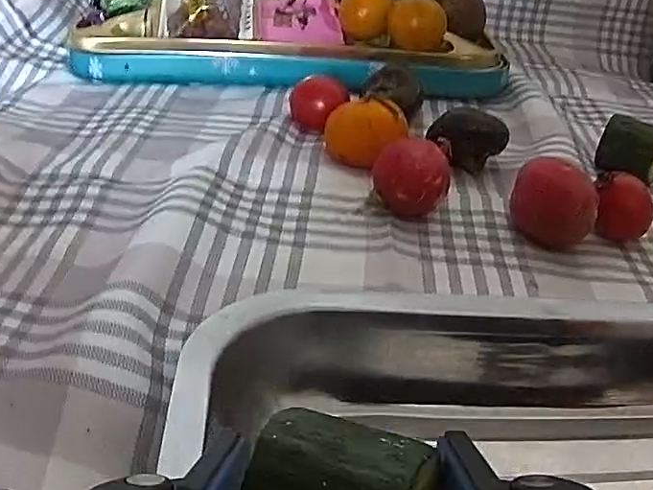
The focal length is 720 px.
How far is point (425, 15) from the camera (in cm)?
42.8
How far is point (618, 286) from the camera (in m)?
0.294
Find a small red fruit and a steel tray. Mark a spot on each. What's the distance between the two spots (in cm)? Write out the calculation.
Small red fruit: at (315, 99), depth ≈ 38.3 cm
Steel tray: at (640, 402), depth ≈ 25.8 cm
Difference in the image plane ≈ 19.6 cm
Depth difference = 38.3 - 25.8 = 12.5 cm
Straight-line distance = √(difference in the image plane² + depth difference²) = √(19.6² + 12.5²) = 23.2 cm
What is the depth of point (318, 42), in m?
0.444
